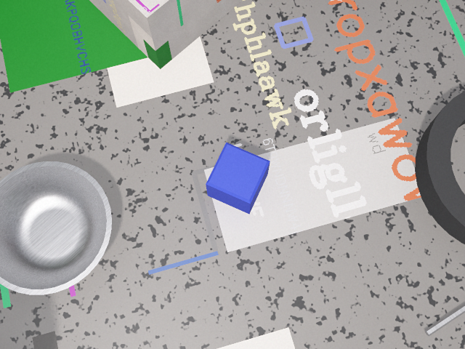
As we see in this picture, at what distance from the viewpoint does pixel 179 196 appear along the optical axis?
0.364 meters

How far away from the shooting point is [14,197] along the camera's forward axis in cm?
35.0

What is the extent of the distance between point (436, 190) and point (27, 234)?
9.62 inches

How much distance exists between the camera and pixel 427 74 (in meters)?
0.389

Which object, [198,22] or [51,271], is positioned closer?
[51,271]

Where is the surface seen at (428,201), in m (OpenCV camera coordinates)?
(0.119, 0.016, 0.355)

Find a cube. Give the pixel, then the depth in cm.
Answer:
(237, 177), 33.8 cm

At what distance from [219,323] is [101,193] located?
10.3 cm

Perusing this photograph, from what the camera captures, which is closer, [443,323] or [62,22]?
[443,323]

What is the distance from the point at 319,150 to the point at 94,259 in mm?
154

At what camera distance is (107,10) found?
38.8 centimetres

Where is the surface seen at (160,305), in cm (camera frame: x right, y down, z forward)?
(-4.2, 7.7, 34.4)

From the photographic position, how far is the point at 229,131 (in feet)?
1.237

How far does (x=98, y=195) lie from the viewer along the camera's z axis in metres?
0.342

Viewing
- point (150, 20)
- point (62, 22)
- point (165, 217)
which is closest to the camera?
point (150, 20)

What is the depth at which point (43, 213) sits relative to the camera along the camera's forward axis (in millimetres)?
357

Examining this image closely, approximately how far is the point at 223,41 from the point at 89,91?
96 millimetres

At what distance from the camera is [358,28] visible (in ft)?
1.310
